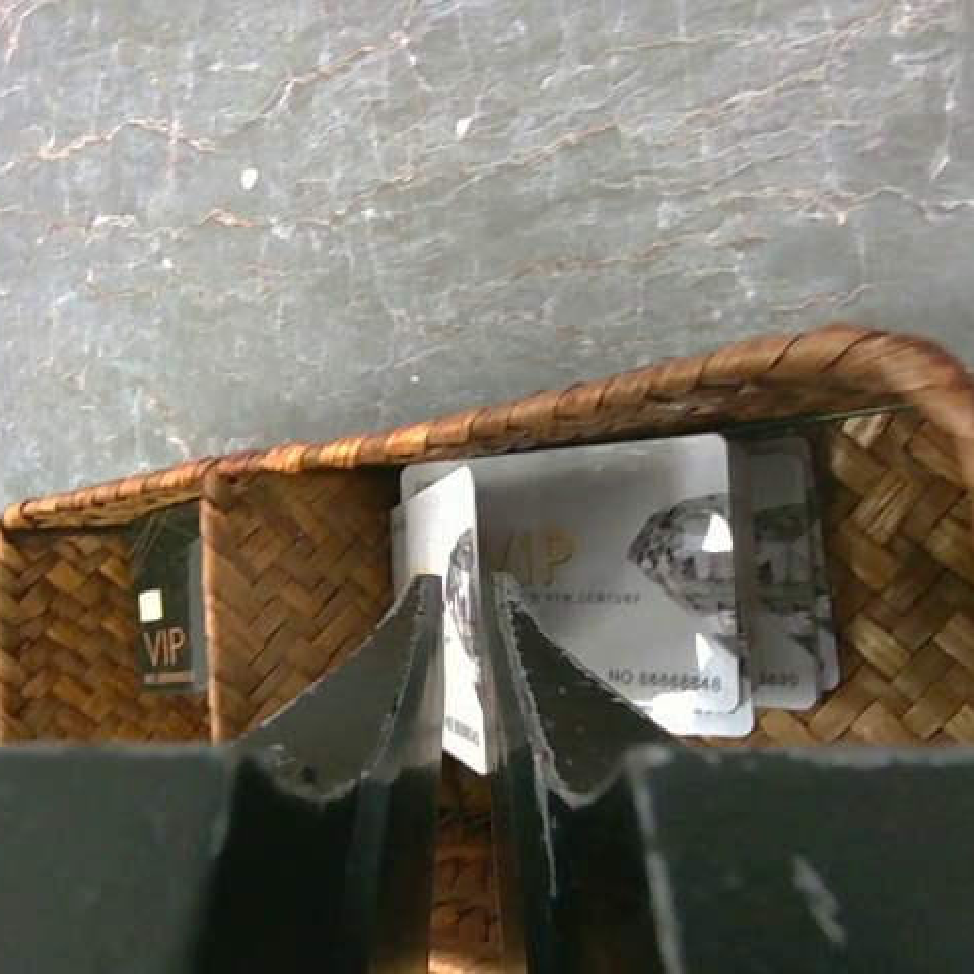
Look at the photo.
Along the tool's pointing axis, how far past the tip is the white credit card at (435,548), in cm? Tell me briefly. 4 centimetres.
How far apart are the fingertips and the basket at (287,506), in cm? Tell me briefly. The fingertips are 7 centimetres from the basket at (287,506).
